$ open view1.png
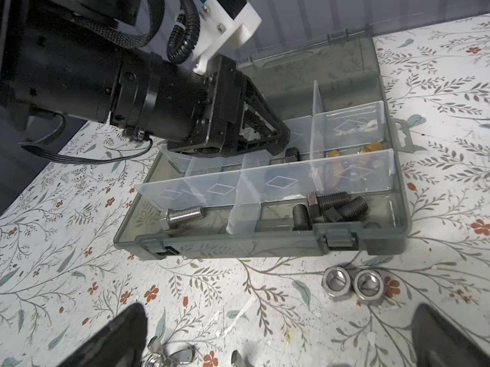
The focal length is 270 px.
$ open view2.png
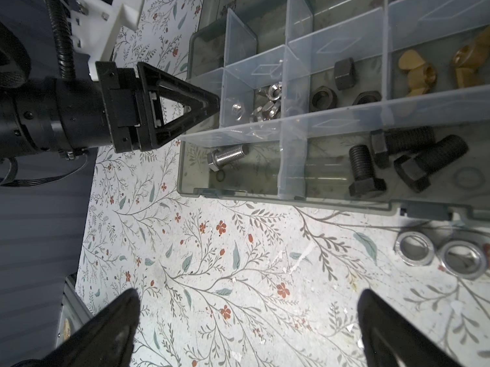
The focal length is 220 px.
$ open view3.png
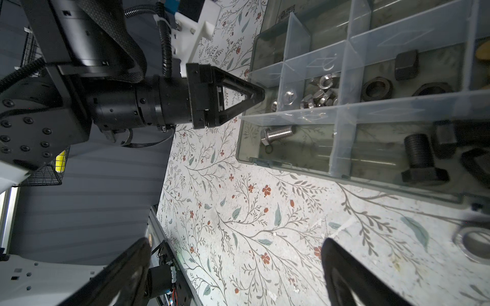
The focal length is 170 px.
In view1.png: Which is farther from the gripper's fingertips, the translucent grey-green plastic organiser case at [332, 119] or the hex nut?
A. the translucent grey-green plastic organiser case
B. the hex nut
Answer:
A
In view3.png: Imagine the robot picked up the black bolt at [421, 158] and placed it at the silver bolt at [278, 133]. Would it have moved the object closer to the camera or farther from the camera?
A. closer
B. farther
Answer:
B
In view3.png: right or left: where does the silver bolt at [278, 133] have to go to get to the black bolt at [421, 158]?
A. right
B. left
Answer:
A
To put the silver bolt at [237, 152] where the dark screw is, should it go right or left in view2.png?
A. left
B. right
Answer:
B
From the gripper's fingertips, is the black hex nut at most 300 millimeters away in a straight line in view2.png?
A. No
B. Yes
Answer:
B
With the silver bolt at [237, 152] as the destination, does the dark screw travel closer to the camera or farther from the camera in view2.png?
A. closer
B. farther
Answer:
B
